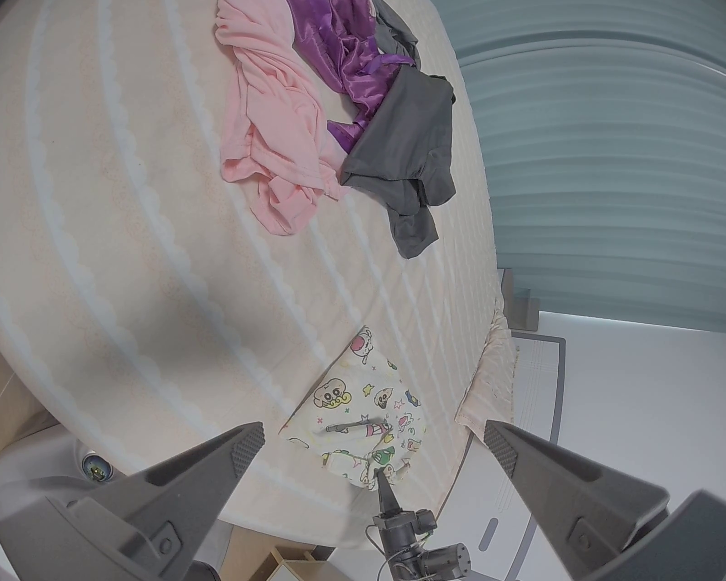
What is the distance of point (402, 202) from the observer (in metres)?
0.386

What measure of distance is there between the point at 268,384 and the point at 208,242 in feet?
0.522

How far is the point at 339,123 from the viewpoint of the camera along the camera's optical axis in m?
0.300

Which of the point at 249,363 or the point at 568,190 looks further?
the point at 568,190

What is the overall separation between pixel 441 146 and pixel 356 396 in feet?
1.532

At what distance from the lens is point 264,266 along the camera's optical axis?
237mm

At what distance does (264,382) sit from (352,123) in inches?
14.89

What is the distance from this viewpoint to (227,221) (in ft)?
0.674

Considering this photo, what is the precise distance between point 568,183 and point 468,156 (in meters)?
0.784

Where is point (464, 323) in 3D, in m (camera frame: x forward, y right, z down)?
(0.772, 0.354, 0.110)

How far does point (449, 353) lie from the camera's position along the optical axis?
66.8cm

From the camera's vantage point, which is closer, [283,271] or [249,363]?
[249,363]

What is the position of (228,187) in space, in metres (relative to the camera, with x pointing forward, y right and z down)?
(0.203, -0.130, -0.102)

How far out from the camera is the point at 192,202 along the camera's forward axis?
178mm

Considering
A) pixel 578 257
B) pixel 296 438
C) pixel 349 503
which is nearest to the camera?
pixel 296 438

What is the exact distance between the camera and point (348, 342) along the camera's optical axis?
0.338m

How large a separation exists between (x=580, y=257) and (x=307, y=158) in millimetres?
1762

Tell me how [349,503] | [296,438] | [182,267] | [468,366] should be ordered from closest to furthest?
[182,267]
[296,438]
[349,503]
[468,366]

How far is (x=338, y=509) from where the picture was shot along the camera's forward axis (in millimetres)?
319

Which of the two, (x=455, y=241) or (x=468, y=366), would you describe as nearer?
(x=455, y=241)

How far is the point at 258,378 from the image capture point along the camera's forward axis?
0.230 m

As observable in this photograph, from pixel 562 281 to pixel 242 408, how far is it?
6.386 feet

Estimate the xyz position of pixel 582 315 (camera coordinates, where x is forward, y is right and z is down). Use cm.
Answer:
(134.6, 164.4, 15.1)
